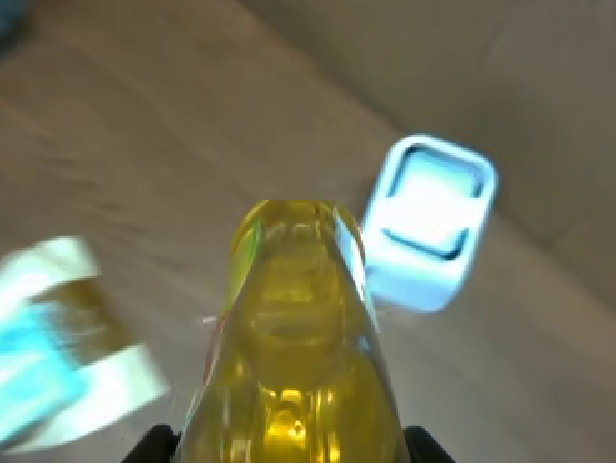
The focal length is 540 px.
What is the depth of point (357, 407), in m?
0.09
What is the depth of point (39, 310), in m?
0.40
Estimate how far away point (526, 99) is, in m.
0.43
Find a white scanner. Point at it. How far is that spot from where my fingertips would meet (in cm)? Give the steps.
Where the fingertips would meet: pixel (303, 455), depth ~ 9.5 cm
White scanner: pixel (432, 224), depth ~ 42.5 cm
Forward = object depth - fingertip depth = 42.5 - 9.5 = 33.0 cm
Right of the fingertips ~ 10.0 cm
Down from the fingertips ~ -6.1 cm
Distance = sqrt(forward**2 + right**2 + down**2) = sqrt(33.0**2 + 10.0**2 + (-6.1)**2) = 35.0 cm
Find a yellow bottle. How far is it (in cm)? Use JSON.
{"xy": [295, 375], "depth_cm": 8.9}
